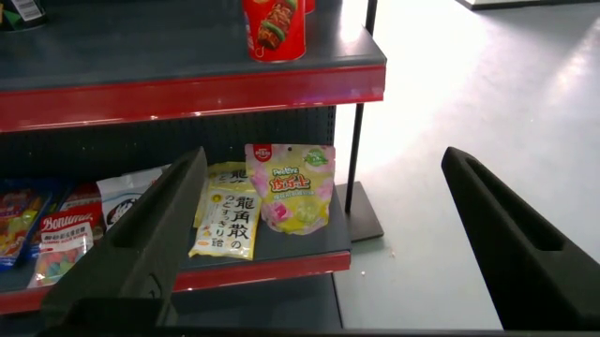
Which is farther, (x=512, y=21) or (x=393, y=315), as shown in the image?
(x=512, y=21)

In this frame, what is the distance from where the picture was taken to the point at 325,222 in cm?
69.8

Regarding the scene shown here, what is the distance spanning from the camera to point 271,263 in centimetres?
64.4

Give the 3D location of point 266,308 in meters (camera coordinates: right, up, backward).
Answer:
(-0.092, -0.459, -1.003)

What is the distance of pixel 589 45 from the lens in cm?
253.1

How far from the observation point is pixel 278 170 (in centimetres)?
59.6

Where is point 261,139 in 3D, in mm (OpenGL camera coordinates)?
(-89, 76, -811)

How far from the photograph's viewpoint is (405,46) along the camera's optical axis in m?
2.491

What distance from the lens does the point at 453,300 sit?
3.660 ft

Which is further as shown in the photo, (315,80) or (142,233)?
(315,80)

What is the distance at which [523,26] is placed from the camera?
2747 mm

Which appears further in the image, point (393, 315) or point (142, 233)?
point (393, 315)

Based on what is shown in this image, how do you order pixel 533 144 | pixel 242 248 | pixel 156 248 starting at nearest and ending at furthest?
pixel 156 248 → pixel 242 248 → pixel 533 144

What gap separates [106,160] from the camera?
78.8 centimetres

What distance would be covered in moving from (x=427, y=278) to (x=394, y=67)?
5.263 feet

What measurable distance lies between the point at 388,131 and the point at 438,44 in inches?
49.51

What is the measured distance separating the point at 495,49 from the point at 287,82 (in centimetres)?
284.3

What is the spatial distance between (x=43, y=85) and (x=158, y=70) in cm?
11.3

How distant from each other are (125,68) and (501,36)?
319.9cm

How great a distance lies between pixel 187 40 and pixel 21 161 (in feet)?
2.218

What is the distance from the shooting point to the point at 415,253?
1253 mm

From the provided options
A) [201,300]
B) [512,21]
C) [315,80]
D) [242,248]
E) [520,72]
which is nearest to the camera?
[315,80]

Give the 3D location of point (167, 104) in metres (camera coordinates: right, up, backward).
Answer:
(-0.135, 0.068, -0.325)
